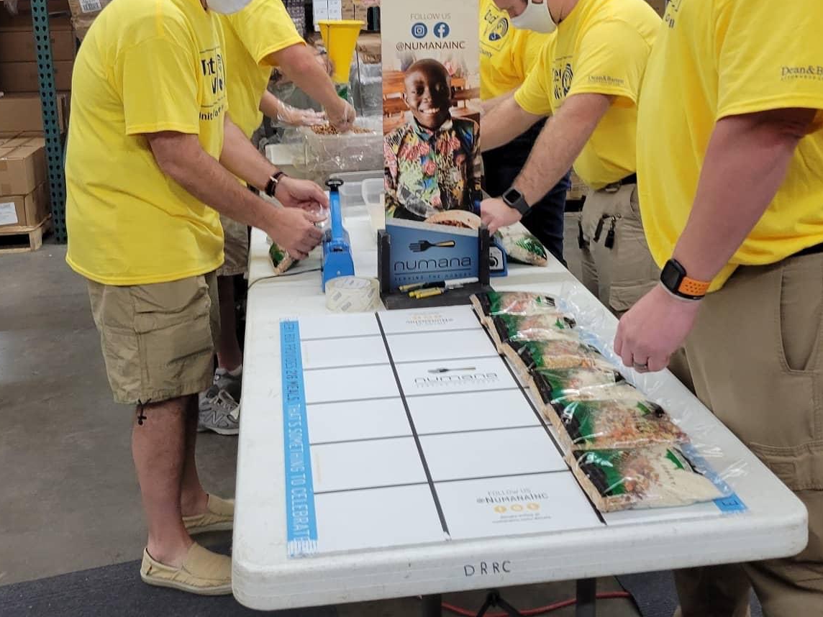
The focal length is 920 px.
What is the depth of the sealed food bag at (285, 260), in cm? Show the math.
Opposite edges: (270, 245), (293, 267)
Real size ≈ 7.5 cm
Size in pixels = √((293 - 270)² + (267 - 245)²) = 32 px
Depth = focal length · real size / size in pixels = 920 · 7.5 / 32 = 215.6 cm
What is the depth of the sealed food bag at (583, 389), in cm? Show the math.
Opposite edges: (531, 392), (621, 373)
Real size ≈ 14.3 cm
Size in pixels = √((621 - 531)² + (392 - 373)²) = 92 px
Depth = focal length · real size / size in pixels = 920 · 14.3 / 92 = 143.0 cm
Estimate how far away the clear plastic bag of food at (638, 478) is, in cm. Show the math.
Opposite edges: (568, 461), (725, 496)
Real size ≈ 20.5 cm
Size in pixels = √((725 - 568)² + (496 - 461)²) = 161 px
Depth = focal length · real size / size in pixels = 920 · 20.5 / 161 = 117.1 cm
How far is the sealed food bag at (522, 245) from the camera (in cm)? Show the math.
Opposite edges: (516, 224), (537, 266)
Real size ≈ 11.5 cm
Size in pixels = √((537 - 516)² + (266 - 224)²) = 47 px
Depth = focal length · real size / size in pixels = 920 · 11.5 / 47 = 225.1 cm
